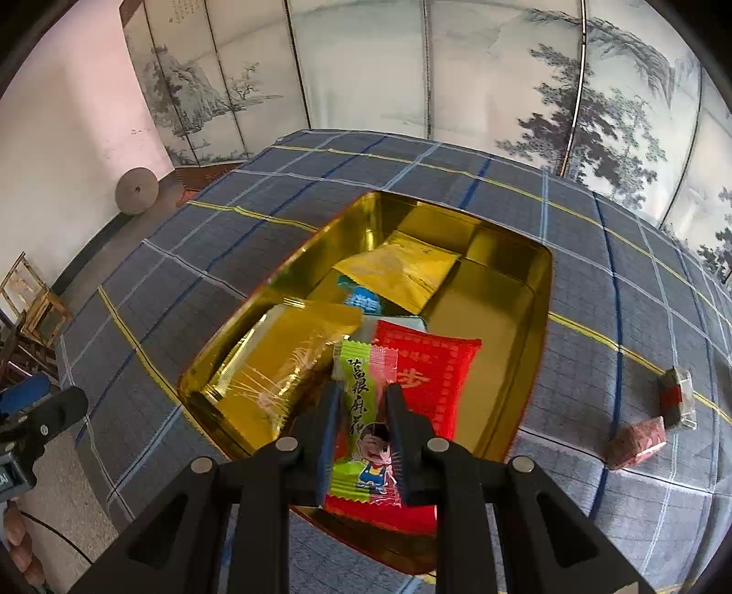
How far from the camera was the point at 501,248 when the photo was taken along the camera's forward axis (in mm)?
213

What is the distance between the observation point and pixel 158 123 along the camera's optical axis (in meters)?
1.241

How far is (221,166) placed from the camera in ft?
4.631

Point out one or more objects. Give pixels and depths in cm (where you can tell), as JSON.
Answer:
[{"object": "painted folding screen", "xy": [457, 68]}, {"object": "red packet", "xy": [434, 370], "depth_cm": 13.5}, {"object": "gold-lined tin box", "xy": [535, 292]}, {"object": "teal packet", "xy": [361, 299], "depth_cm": 19.5}]

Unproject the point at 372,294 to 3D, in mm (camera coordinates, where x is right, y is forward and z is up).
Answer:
(9, 198, 15)

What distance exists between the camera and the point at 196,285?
0.266m

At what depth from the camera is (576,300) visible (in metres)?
0.210

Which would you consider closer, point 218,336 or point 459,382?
point 459,382

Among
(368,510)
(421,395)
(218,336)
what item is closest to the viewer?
(368,510)

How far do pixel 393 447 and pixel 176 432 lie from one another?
0.180 meters

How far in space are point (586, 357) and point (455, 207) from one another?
0.222m

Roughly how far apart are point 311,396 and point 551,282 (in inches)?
6.80

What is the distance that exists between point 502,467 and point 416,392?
0.064 meters

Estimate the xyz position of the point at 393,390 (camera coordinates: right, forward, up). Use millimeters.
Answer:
(13, 107, -29)

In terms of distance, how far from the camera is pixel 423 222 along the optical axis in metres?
0.241

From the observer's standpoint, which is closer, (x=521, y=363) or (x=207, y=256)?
(x=521, y=363)

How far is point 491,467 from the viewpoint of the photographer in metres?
0.069

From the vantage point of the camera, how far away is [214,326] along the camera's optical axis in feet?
0.756
